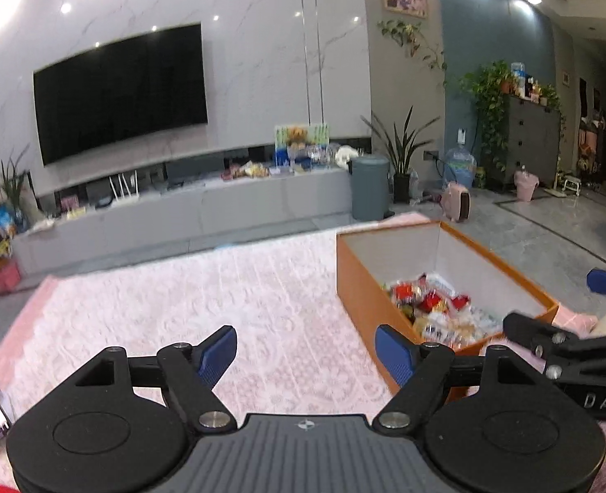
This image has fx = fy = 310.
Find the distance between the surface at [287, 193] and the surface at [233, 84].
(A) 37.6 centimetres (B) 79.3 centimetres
B
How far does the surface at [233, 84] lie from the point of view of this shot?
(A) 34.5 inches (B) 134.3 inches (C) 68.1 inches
C
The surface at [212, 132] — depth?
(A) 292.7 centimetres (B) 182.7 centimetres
B
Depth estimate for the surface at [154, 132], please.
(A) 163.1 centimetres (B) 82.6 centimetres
A
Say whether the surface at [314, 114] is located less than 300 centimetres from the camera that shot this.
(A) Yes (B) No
A
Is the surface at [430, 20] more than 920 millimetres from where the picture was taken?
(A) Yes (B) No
A
